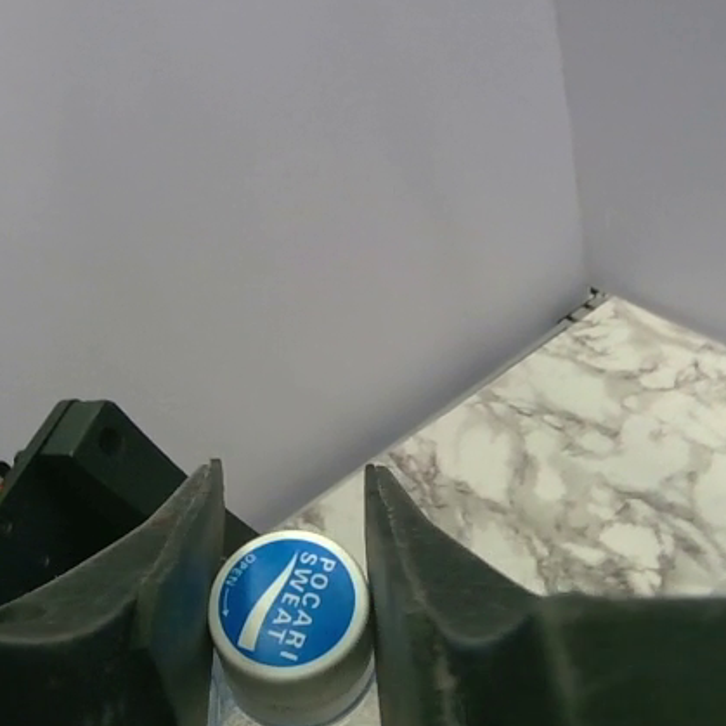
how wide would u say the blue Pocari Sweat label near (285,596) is 0.9 in.
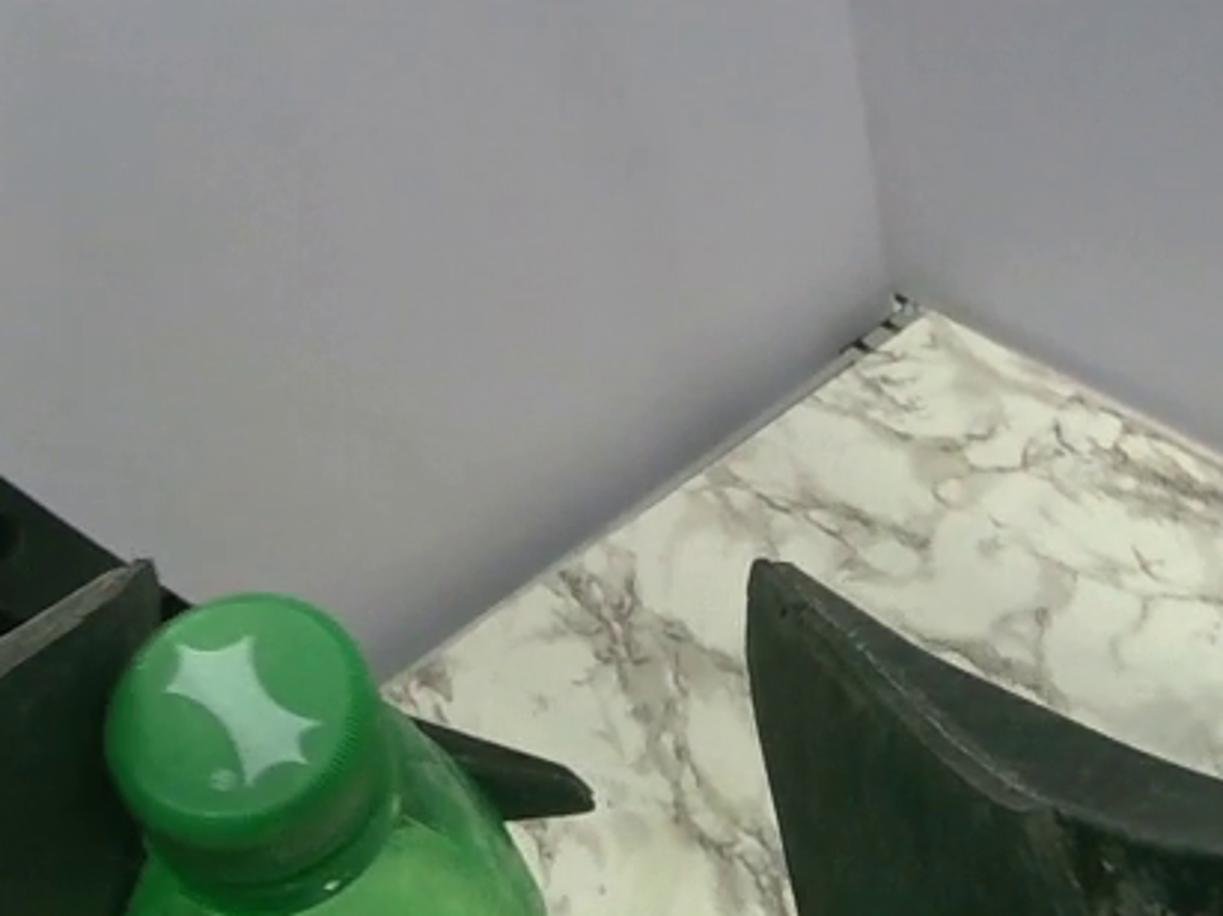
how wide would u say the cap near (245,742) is 1.1 in.
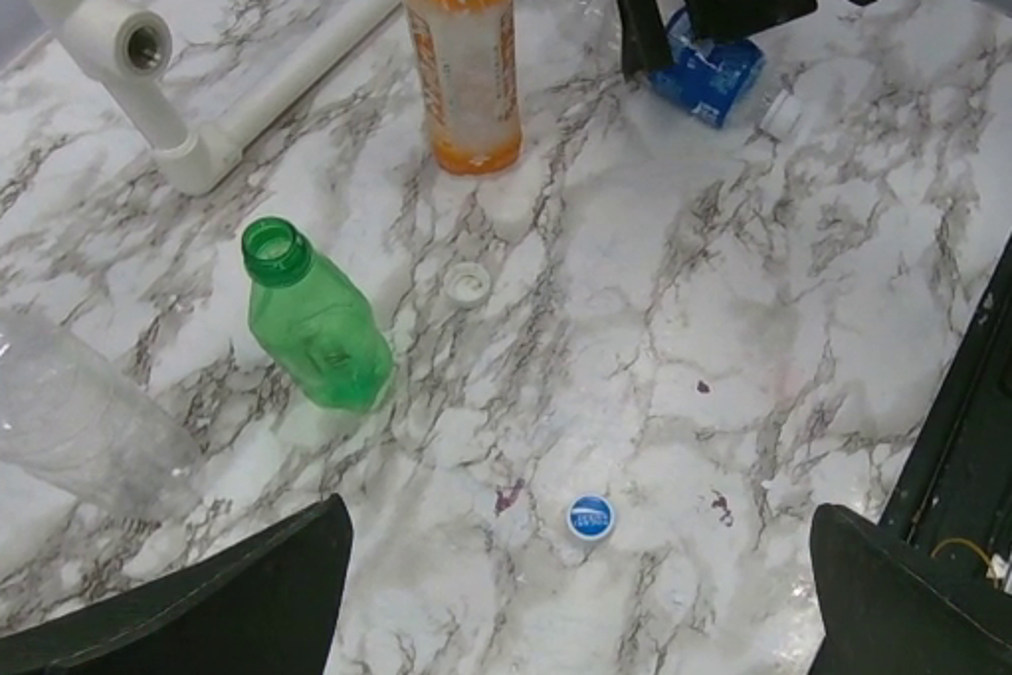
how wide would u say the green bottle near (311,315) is 2.3 in.
